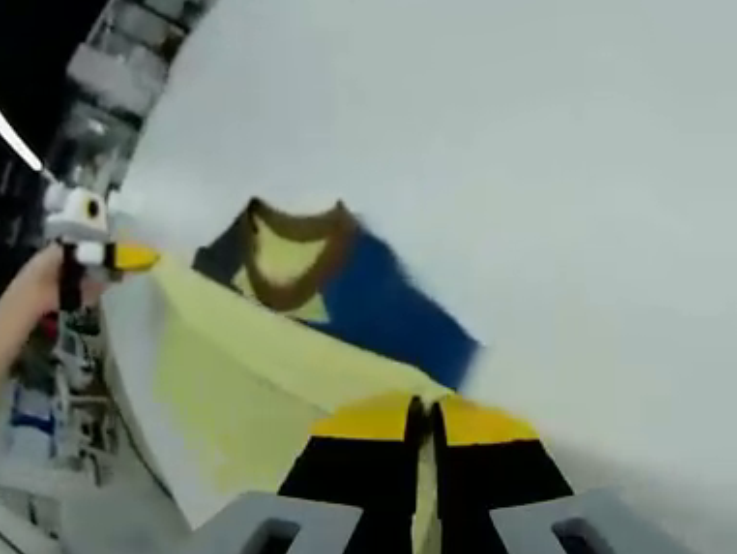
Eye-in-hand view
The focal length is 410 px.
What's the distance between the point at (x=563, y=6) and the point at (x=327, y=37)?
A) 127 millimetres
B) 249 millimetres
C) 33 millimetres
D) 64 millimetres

B) 249 millimetres

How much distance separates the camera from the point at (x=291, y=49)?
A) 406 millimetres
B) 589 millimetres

A) 406 millimetres

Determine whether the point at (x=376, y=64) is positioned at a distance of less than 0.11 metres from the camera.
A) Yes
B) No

B) No

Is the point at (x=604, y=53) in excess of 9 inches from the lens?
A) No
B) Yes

A) No

